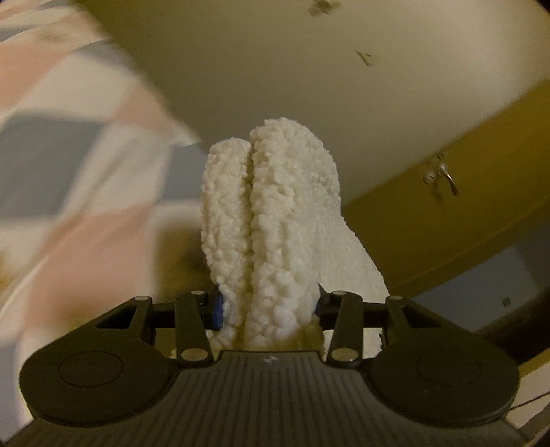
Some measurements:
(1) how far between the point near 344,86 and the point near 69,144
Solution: About 112.1 cm.
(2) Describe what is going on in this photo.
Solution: A black gripper is holding a bunched-up piece of cream, fluffy fabric between its two fingers. Behind it, the room looks tilted, with a blurry checked surface in grey, white and pinkish tones on the left. There is a plain grey-brown area in the middle and a brown panel with a small metal fitting on the right.
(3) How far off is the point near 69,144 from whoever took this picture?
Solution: About 22.5 cm.
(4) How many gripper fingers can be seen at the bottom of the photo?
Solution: There are two gripper fingers.
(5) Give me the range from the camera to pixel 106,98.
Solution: About 27.5 cm.
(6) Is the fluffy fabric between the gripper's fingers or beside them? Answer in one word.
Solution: Between
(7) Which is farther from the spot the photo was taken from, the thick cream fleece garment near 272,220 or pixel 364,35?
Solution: Pixel 364,35.
